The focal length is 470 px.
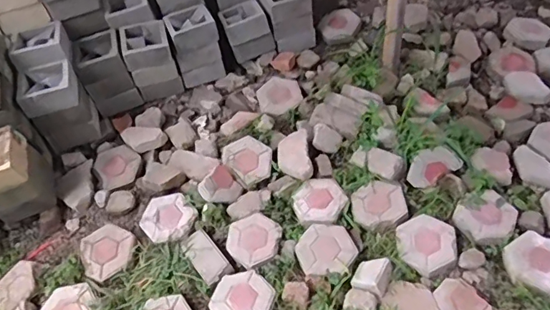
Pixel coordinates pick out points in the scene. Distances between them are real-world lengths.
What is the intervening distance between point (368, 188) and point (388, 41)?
718mm

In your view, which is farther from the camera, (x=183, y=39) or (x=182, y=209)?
(x=183, y=39)

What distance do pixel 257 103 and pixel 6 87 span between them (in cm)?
98.7

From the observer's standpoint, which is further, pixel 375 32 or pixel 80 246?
pixel 375 32

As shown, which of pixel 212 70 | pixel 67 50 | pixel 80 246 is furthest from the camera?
pixel 212 70

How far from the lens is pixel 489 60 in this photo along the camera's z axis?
6.890ft

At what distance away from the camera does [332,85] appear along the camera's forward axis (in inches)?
80.58

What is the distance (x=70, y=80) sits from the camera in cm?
178.8

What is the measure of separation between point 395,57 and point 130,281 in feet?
4.712

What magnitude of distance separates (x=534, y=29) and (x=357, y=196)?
1.207 m

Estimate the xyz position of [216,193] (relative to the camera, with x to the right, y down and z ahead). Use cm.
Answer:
(-22.2, 14.5, 177.3)

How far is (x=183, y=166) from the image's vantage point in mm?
1845

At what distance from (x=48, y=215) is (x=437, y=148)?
1.479 meters

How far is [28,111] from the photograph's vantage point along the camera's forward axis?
1.755 m

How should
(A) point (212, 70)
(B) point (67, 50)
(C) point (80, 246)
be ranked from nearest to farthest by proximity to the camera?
(C) point (80, 246) → (B) point (67, 50) → (A) point (212, 70)

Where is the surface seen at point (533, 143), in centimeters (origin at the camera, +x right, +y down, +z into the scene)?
(100.1, -4.6, 180.7)

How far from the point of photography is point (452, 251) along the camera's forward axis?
1.598 metres

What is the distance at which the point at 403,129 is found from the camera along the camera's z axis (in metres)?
1.830

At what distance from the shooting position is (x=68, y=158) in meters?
1.923

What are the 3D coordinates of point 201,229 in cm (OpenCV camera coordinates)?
(-26.8, 27.1, 170.8)

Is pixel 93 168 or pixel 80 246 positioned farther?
pixel 93 168

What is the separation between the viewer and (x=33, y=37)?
189.8 centimetres

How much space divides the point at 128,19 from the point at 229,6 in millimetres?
450
